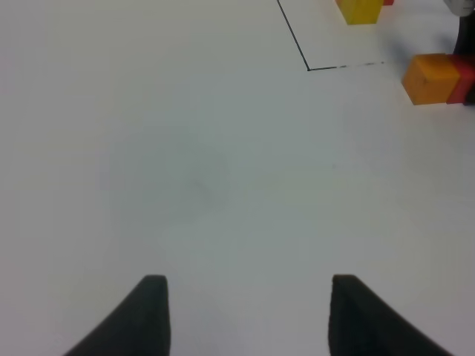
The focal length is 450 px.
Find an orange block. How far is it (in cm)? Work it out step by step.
Position in the image: (431, 79)
Endpoints: (402, 81), (459, 76)
Span in the image = sqrt((459 - 402)^2 + (81 - 76)^2) = 57 px
Actual span ≈ 6.2 cm
Depth = focal length * actual span / span in the image = 450 * 6.2 / 57 = 48.9 cm
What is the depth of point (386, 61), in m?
0.568
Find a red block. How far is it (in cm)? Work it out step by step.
Position in the image: (464, 63)
Endpoints: (460, 102), (462, 55)
Span in the image = sqrt((462 - 460)^2 + (102 - 55)^2) = 47 px
Actual span ≈ 5.2 cm
Depth = focal length * actual span / span in the image = 450 * 5.2 / 47 = 49.8 cm
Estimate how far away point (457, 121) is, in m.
0.510
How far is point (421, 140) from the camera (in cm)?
48.8
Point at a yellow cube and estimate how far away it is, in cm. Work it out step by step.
Position in the image: (358, 11)
Endpoints: (341, 12), (379, 12)
Span in the image = 379 - 341 = 38 px
Actual span ≈ 5.0 cm
Depth = focal length * actual span / span in the image = 450 * 5.0 / 38 = 59.2 cm
